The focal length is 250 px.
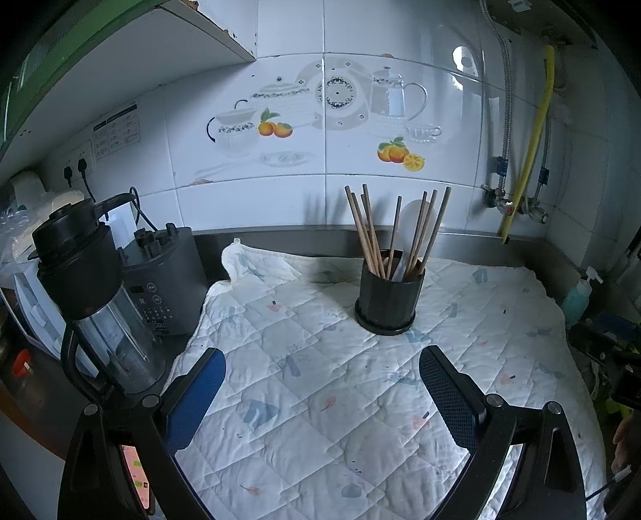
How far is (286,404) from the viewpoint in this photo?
302mm

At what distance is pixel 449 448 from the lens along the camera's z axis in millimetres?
229

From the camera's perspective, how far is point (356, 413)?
29.0 centimetres

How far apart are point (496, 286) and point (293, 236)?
0.49 metres

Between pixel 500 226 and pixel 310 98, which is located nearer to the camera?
pixel 310 98

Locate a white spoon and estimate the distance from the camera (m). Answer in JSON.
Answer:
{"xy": [413, 224], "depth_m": 0.413}

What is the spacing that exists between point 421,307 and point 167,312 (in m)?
0.47

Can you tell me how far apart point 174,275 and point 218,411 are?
0.22 meters

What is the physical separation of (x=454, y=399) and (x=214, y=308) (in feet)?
1.52

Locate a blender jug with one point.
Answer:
[92, 296]

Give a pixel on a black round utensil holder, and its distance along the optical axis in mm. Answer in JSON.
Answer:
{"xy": [388, 298], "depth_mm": 366}

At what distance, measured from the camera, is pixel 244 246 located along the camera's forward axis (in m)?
0.50

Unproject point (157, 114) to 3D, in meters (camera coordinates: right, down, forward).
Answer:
(-0.345, -0.344, 0.347)

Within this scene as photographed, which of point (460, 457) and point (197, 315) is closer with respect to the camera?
point (460, 457)

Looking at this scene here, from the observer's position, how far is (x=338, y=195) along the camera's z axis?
0.47m

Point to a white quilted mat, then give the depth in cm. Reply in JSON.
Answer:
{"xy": [321, 400], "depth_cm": 30.8}

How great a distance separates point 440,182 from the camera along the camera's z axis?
44.9 cm

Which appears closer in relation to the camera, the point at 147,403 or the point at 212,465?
the point at 147,403

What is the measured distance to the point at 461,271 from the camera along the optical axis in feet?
1.66

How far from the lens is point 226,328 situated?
0.41 m

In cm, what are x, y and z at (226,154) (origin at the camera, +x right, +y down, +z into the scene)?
(-18.7, -24.3, 41.9)
